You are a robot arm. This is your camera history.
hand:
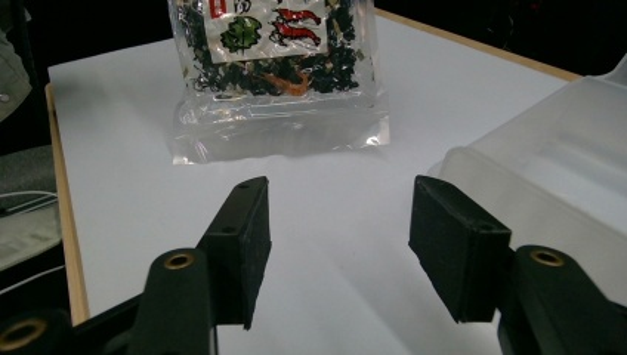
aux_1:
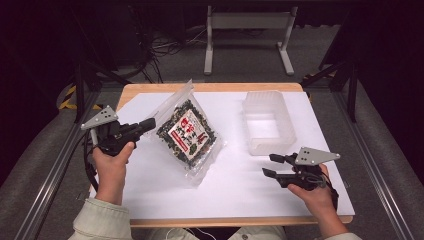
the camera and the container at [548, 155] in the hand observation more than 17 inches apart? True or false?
false

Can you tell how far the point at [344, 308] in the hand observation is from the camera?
7.3 inches

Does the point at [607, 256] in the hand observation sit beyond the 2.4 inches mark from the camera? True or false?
true

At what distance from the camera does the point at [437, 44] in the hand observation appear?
18.1 inches

